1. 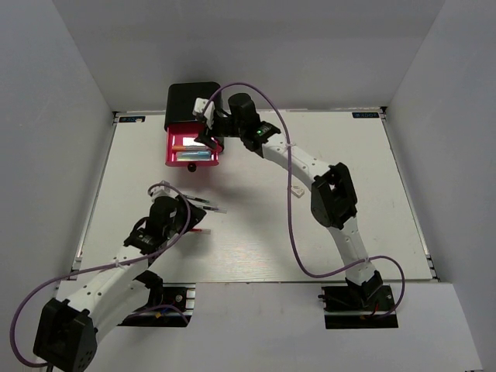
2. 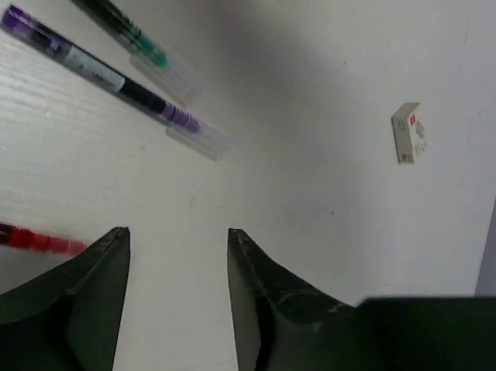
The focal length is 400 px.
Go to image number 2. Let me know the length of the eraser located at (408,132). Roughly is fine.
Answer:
6 cm.
